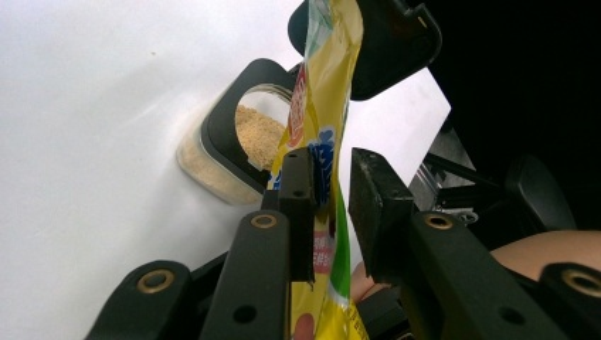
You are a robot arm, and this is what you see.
How much distance separates the camera from the spot at pixel (29, 173)? Answer in a sentence.
The z-distance from the camera to the spot at pixel (29, 173) is 0.183 m.
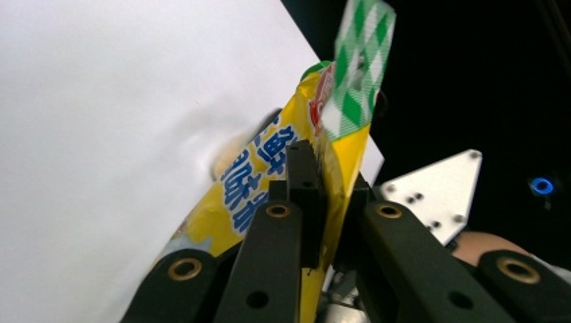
How much distance separates the camera from the spot at pixel (24, 209)? Answer in a sentence.
The z-distance from the camera to the spot at pixel (24, 209) is 0.199 m.
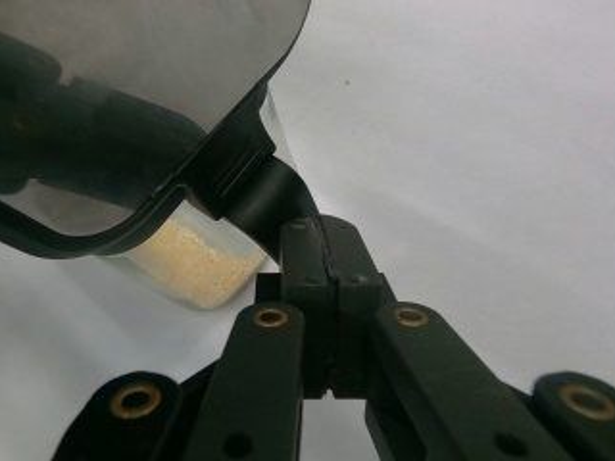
How much distance separates the camera from the spot at pixel (596, 77)? Answer in a sentence.
The z-distance from the camera to the spot at pixel (596, 77) is 0.173 m.
